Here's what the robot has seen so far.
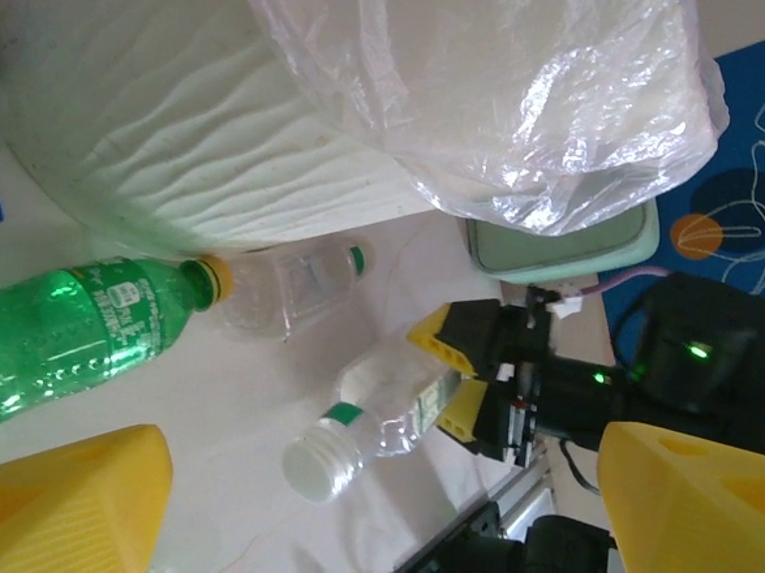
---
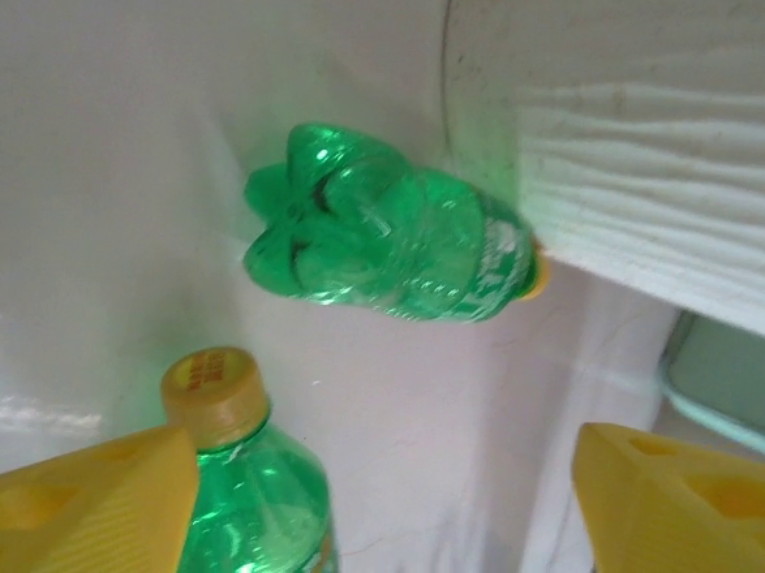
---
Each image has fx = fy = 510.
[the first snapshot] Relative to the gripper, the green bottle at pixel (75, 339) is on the left.
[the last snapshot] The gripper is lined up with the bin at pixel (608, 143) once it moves 8 centimeters right and 3 centimeters up.
